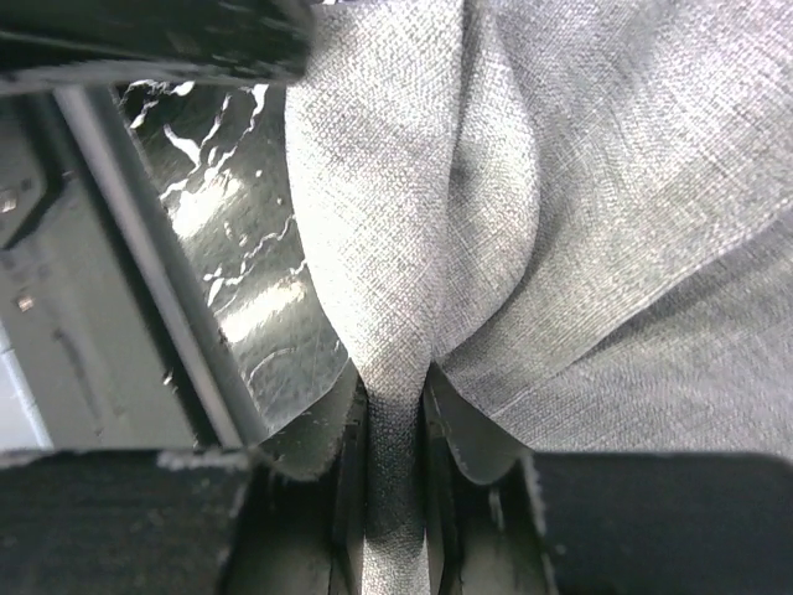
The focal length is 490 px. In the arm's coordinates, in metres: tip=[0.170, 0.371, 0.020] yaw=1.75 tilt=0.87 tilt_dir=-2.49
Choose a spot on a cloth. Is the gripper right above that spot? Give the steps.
Cloth: pixel (540, 189)
Spot straight below the gripper: (395, 366)
Error right in the picture: about 0.044 m
Error up in the picture: about 0.050 m
Picture right, in the arm's axes = (cos(yaw), sin(yaw)) = (cos(1.75), sin(1.75)) = (-0.178, 0.984)
Picture up, in the arm's axes = (-sin(yaw), cos(yaw)) = (-0.984, -0.178)
Move = error right * picture right + error up * picture up = 0.044 * (-0.178, 0.984) + 0.050 * (-0.984, -0.178) = (-0.057, 0.034) m
New position = tip + move = (0.170, 0.371) + (-0.057, 0.034) = (0.113, 0.405) m
Length of the move = sqrt((-0.057)^2 + 0.034^2) = 0.066 m
Lined up (within 0.02 m)? 0.066 >= 0.02, so no
